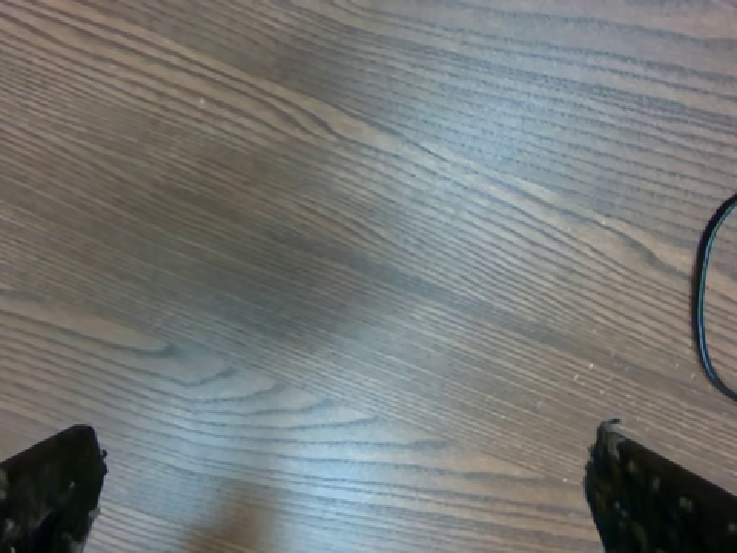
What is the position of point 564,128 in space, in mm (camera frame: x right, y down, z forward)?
(106, -80, 274)

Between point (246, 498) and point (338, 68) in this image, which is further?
point (246, 498)

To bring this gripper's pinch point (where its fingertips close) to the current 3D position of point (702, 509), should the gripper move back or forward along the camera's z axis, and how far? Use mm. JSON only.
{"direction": "back", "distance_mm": 28}

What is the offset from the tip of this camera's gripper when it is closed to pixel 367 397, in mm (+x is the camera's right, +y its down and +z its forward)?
(4, 40, 212)

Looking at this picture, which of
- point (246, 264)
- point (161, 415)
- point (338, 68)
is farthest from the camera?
point (161, 415)

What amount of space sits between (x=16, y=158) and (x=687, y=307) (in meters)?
0.39

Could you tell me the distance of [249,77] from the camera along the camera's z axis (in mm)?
260

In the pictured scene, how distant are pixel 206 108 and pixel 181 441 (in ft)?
0.66

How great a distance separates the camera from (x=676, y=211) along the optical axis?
11.34 inches

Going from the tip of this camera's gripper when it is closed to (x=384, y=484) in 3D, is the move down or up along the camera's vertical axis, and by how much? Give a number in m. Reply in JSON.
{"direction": "down", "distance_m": 0.101}

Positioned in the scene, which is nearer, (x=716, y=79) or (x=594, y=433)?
(x=716, y=79)

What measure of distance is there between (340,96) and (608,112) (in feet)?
0.48

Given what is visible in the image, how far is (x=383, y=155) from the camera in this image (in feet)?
0.90

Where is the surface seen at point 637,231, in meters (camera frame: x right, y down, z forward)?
(0.154, -0.026, 0.290)

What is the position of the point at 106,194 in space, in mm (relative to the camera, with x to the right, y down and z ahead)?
(-145, -46, 270)

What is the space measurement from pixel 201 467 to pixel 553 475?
0.745ft

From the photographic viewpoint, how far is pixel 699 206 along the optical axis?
0.29 metres

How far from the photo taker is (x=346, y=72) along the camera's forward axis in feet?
0.86

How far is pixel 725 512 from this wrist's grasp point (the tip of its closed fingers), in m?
0.06

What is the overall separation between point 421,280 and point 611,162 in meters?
0.12

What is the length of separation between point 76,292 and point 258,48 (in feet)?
0.57

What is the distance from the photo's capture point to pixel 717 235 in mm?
293

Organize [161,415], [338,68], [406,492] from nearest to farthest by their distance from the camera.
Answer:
[338,68]
[161,415]
[406,492]

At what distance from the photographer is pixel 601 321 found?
30.2cm

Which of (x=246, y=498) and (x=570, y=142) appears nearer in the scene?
(x=570, y=142)

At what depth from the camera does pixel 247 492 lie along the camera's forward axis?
12.60 inches

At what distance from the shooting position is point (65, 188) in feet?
0.88
